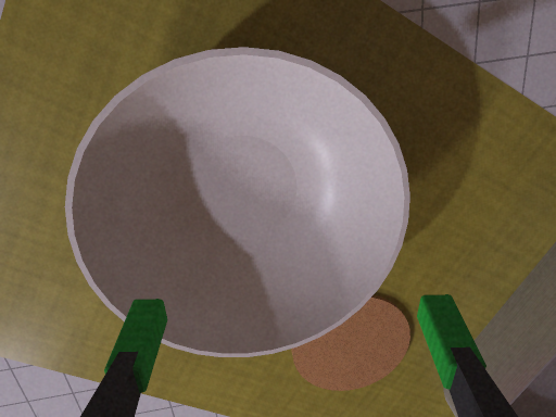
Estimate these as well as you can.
So how far is the bowl at [239, 200] from the coaster at [356, 349]? Round it.
15 centimeters

How far is the bowl at [239, 200] from me, looking through this camera? Round it.
26 centimeters

Distance from the spot at pixel [395, 197] to the spot at pixel [377, 320]? Round it.
13 centimeters

Depth of the spot at pixel [214, 154] minus depth of the spot at pixel [79, 193]? Round it.
5 centimeters

How much greater is the camera distance to the coaster at [356, 349] than to the spot at pixel [275, 287]? Round it.
5 centimeters

Which is at less depth: the spot at pixel [395, 197] or the spot at pixel [377, 320]?
The spot at pixel [395, 197]

Estimate the real-world distance between the spot at pixel [214, 154] and the spot at pixel [79, 193]. Round it.
8 centimeters

Tell me the distance from the camera to the spot at pixel [79, 350]. Round it.
29 centimeters

